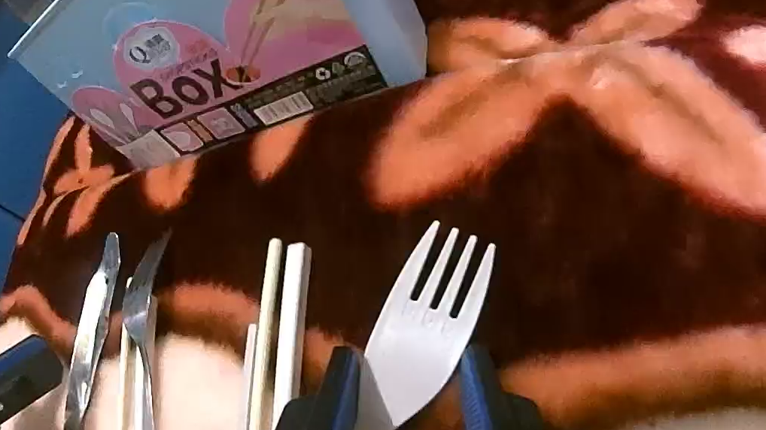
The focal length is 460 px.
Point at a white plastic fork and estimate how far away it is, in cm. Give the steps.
Pixel: (419, 340)
Endpoints: (366, 348), (445, 384)
Span in the image = √((445 − 366)² + (384 − 348)²) = 87 px
Real span ≈ 2.4 cm
Distance = focal length × real span ÷ span in the image = 460 × 2.4 ÷ 87 = 12.7 cm
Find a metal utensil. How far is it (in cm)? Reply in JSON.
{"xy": [93, 319], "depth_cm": 19.4}
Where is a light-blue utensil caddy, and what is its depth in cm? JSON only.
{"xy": [193, 41], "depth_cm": 15.9}
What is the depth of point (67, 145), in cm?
32.6
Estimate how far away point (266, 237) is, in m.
0.170
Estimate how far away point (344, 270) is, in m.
0.149
